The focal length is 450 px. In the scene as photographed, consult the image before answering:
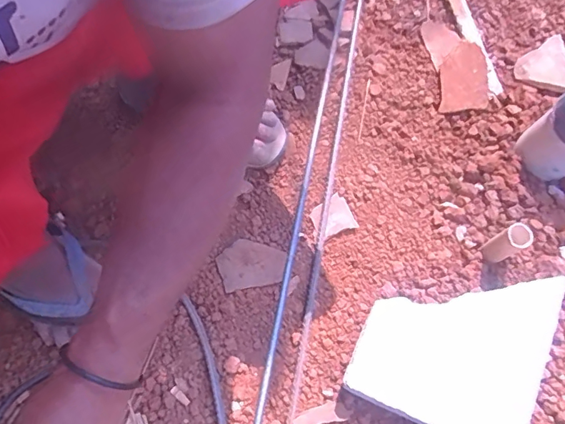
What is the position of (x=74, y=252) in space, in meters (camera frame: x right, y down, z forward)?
(-0.260, 0.052, 0.559)

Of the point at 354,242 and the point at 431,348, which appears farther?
the point at 354,242

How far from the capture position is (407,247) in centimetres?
63.3

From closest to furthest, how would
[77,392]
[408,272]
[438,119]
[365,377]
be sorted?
[77,392] < [365,377] < [408,272] < [438,119]

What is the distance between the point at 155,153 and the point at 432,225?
17.79 inches

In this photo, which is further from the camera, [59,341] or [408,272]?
[408,272]

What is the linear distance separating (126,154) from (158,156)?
15.08 inches

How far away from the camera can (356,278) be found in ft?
2.025

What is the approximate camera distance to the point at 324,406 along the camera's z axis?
0.551m

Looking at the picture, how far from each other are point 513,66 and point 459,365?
49.1 cm

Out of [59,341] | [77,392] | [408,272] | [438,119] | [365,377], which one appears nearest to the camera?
[77,392]

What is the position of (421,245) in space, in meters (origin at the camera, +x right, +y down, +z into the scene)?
(0.195, 0.048, 0.632)

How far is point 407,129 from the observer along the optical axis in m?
0.699

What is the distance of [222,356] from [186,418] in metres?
0.086

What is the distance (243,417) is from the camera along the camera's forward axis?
54.4cm

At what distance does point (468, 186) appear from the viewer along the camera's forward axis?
0.657 metres

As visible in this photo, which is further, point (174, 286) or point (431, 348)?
point (431, 348)

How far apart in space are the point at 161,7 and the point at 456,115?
0.569 meters

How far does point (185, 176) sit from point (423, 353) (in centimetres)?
35.9

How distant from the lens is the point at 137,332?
32.8 cm

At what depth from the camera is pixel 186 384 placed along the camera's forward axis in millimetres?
559

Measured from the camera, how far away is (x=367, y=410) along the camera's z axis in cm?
54.9

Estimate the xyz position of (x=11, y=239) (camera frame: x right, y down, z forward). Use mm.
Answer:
(-195, 20, 324)
